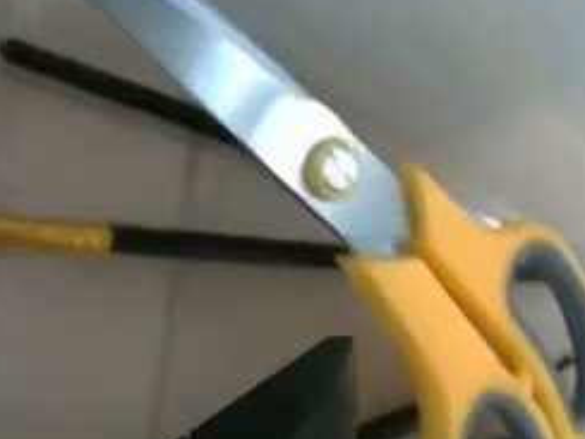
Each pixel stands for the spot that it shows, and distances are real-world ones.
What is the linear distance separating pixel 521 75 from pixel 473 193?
0.05 m

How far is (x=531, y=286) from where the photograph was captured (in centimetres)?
21.5

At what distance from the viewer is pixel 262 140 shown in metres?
0.13

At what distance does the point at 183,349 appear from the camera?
0.17m

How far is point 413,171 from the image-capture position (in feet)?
0.51

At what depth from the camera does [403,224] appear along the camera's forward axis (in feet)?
0.51

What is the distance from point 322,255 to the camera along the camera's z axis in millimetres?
189

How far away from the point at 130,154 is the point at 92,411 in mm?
54

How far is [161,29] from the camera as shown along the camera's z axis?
0.416 ft

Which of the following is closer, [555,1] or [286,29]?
[555,1]

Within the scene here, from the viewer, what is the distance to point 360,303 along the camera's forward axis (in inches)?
7.58

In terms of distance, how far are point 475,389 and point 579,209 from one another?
104 mm

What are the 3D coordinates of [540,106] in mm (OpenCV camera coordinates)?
(59, -27, 180)

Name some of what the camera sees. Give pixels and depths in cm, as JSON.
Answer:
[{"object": "yellow-handled scissors", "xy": [425, 310], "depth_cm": 15.3}]

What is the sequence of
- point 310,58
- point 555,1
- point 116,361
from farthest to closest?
point 310,58 → point 116,361 → point 555,1

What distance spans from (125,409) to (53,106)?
0.210ft

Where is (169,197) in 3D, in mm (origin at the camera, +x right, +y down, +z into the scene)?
(-26, -5, 180)
